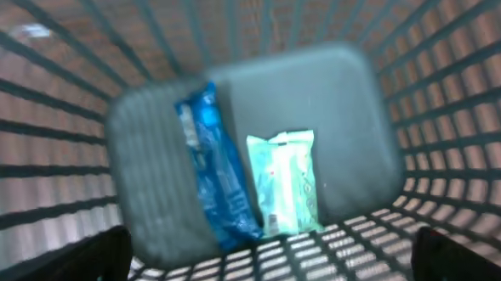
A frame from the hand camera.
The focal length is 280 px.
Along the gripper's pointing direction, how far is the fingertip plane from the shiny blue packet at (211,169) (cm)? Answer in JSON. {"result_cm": 21.4}
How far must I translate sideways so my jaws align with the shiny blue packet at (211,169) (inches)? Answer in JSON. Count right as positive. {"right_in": -2.7}
